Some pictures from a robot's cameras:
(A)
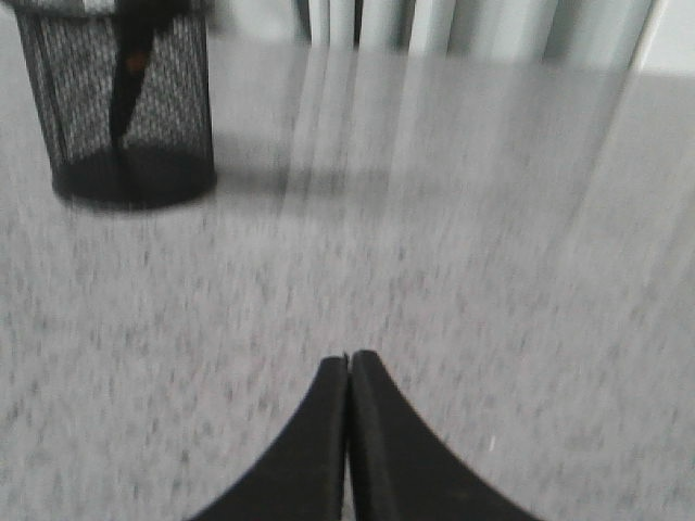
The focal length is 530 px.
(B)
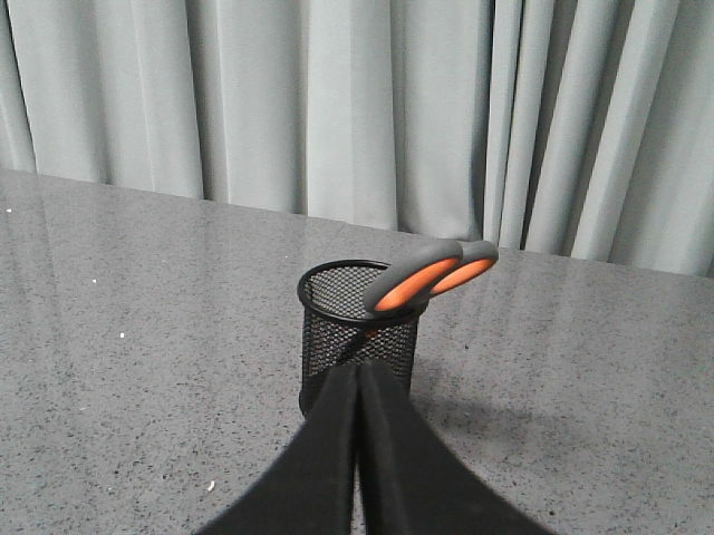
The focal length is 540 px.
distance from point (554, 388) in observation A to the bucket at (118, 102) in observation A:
0.213 meters
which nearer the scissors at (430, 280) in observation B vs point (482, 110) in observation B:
The scissors at (430, 280) in observation B
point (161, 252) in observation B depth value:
0.622 meters
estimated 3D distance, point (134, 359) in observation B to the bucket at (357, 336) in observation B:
0.208 meters
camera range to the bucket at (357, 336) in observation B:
0.338 meters
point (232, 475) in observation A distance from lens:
0.150 meters
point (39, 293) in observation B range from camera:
0.520 meters
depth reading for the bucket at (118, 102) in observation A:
0.235 meters
